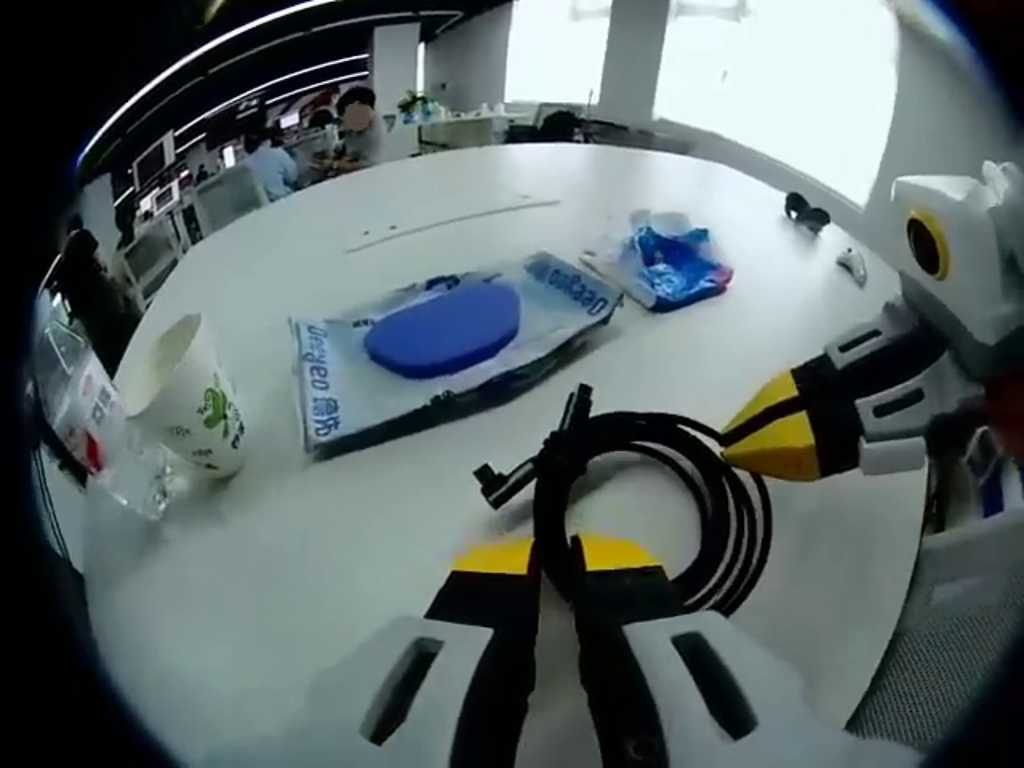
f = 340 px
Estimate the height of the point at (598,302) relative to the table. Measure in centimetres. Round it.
It's 2 centimeters up.
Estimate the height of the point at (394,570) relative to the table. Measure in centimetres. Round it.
It's 0 centimeters up.
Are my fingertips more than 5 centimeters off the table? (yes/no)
No.
